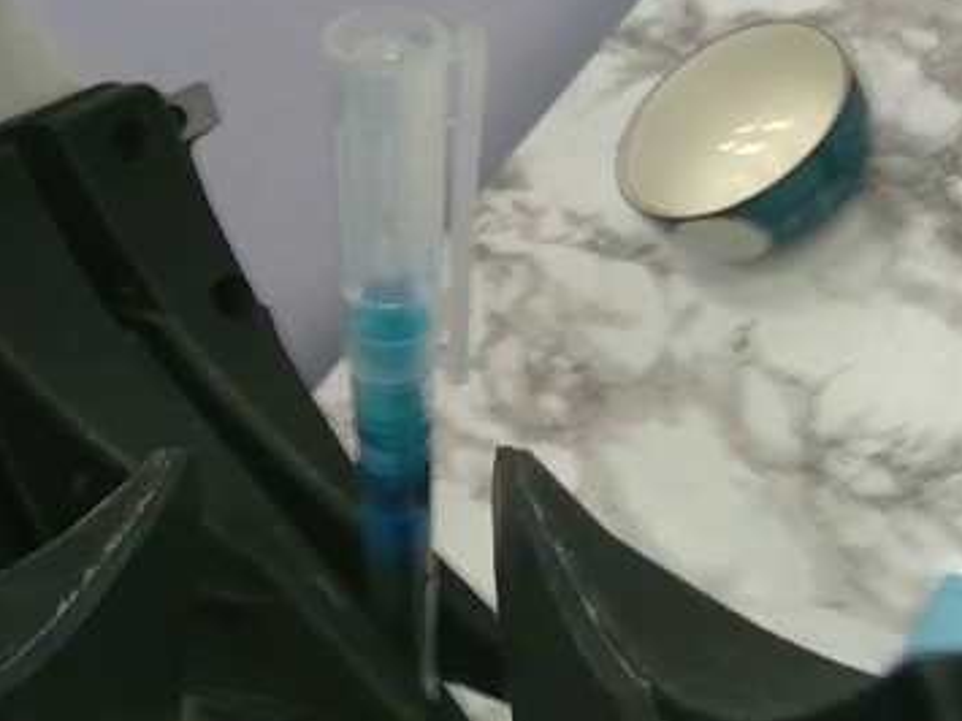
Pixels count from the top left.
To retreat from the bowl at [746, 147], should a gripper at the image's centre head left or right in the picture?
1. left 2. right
1
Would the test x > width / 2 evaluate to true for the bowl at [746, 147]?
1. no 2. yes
2
